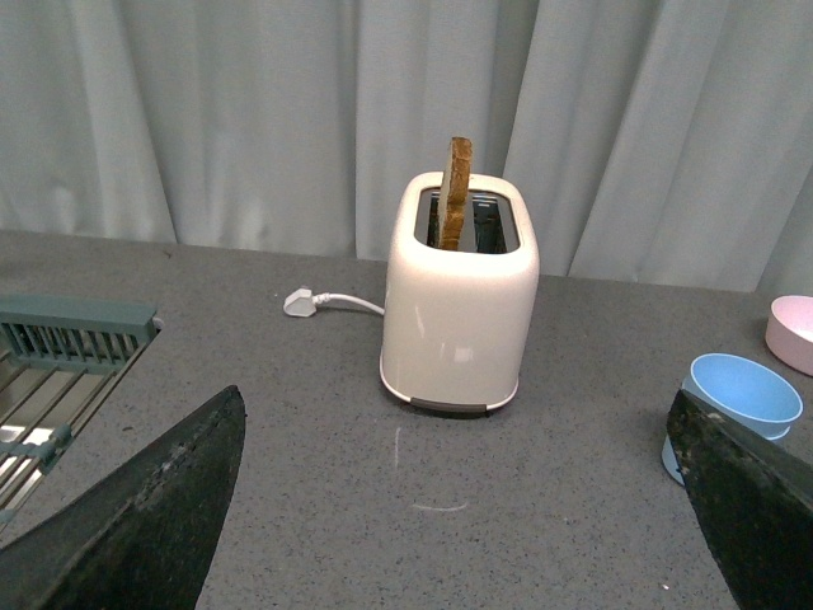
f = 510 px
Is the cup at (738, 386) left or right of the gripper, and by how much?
right 0.276 m
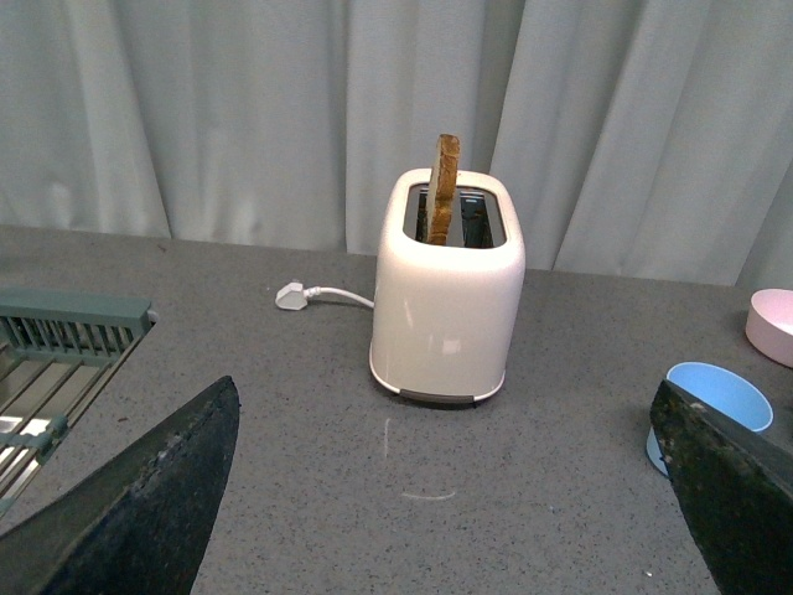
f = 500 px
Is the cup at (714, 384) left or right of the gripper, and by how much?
right 0.271 m
